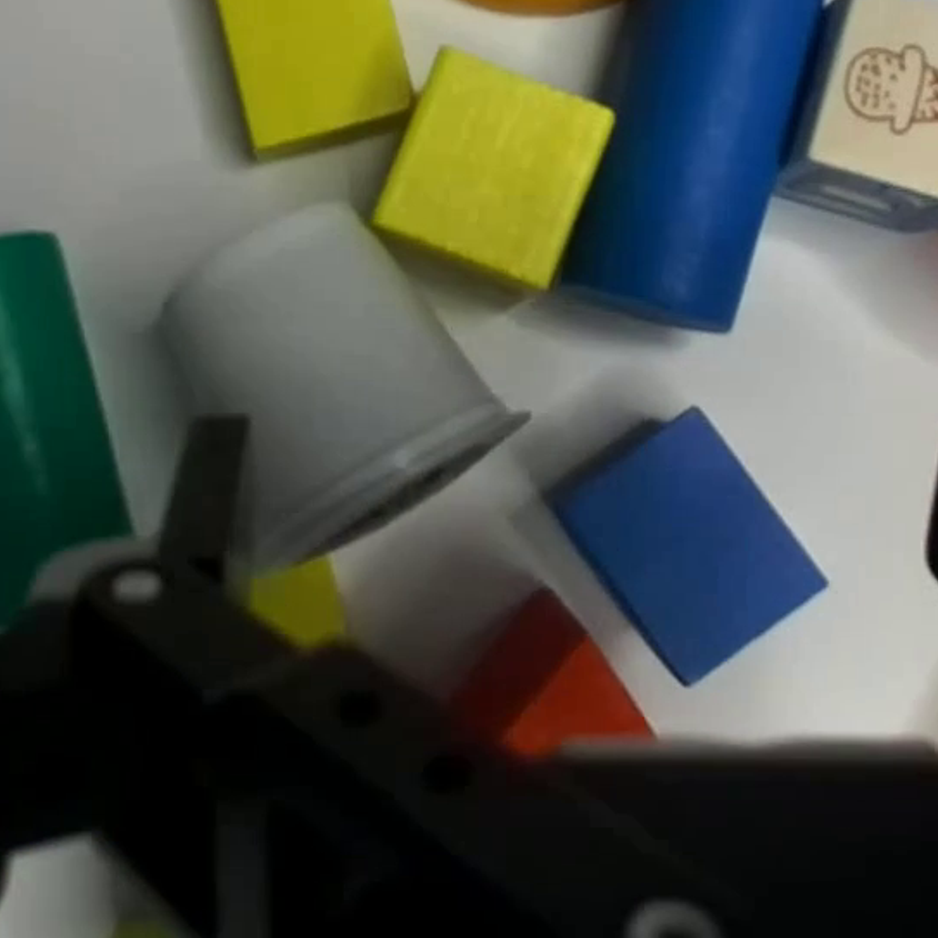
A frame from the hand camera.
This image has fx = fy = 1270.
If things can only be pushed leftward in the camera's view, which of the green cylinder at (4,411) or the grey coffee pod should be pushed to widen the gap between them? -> the green cylinder
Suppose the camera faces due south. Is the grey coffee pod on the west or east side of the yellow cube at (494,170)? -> east
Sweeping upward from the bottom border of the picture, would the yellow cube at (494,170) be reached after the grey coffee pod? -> yes
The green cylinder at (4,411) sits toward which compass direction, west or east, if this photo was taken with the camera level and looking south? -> east
